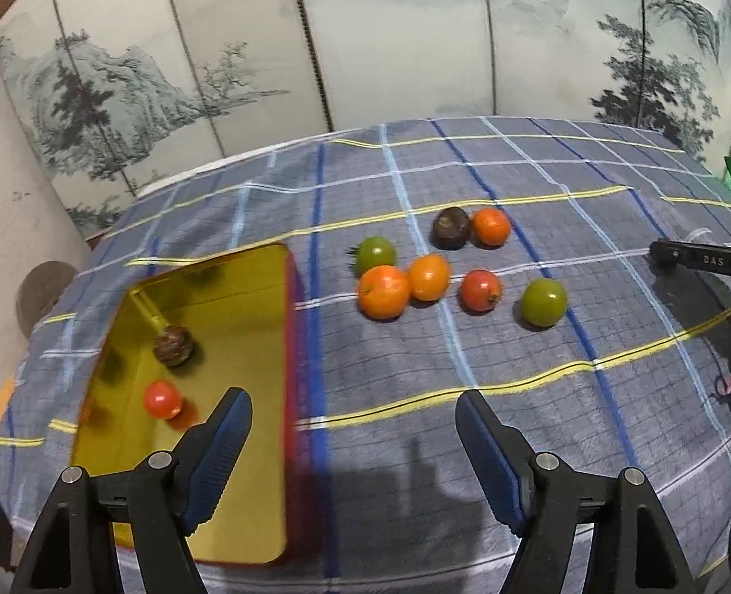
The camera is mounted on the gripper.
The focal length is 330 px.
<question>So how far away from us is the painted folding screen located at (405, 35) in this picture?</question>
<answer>676 millimetres.</answer>
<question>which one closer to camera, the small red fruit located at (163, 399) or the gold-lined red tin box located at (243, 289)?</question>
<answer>The small red fruit.</answer>
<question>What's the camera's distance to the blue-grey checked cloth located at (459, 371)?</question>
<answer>214 millimetres.</answer>
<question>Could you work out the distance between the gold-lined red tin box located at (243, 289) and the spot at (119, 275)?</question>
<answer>174 millimetres.</answer>
